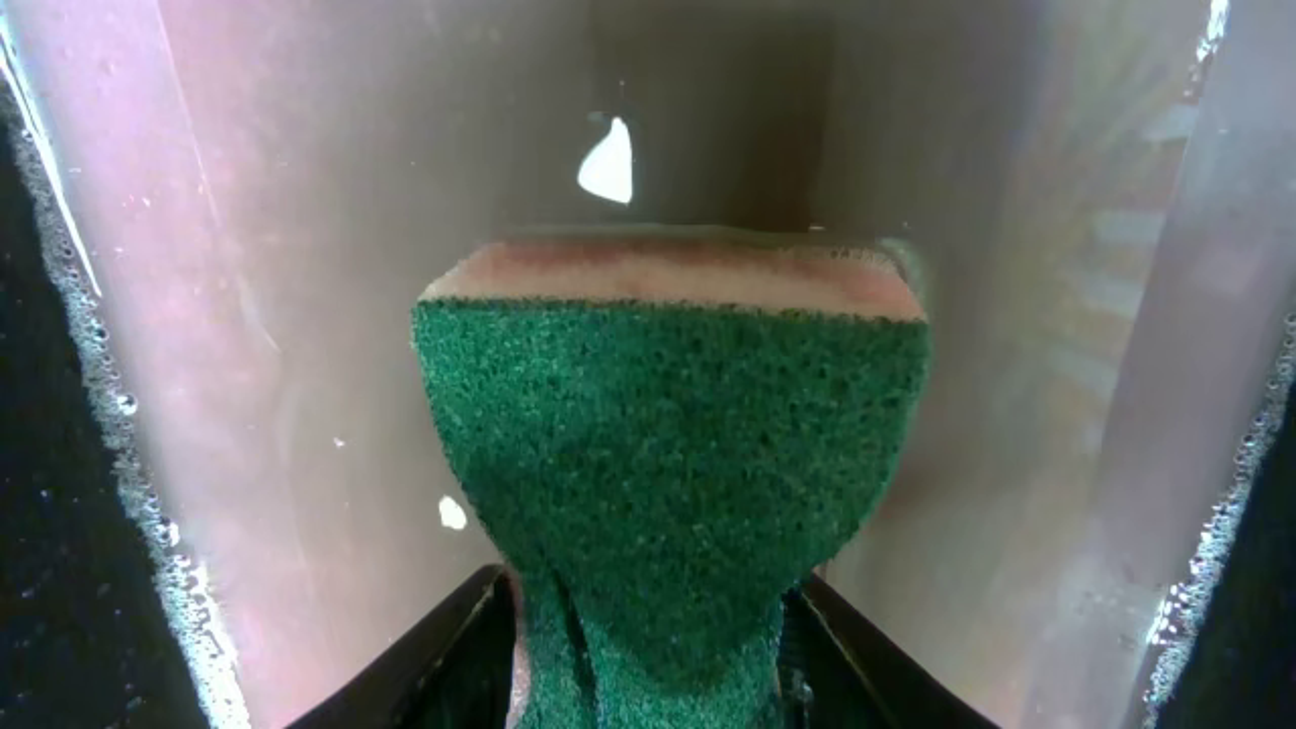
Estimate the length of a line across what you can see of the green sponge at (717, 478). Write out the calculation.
Actual size ≈ 5.1 cm
Endpoints: (456, 478), (889, 478)
Apparent size = 889 − 456 = 433 px
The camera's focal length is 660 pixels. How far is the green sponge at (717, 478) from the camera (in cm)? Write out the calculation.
Distance = focal length × actual size / apparent size = 660 × 5.1 / 433 = 7.8 cm
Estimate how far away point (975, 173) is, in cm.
8.2
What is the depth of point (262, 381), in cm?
10.1
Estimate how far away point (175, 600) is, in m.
0.12
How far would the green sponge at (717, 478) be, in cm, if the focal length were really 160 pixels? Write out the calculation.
Distance = focal length × actual size / apparent size = 160 × 5.1 / 433 = 1.9 cm
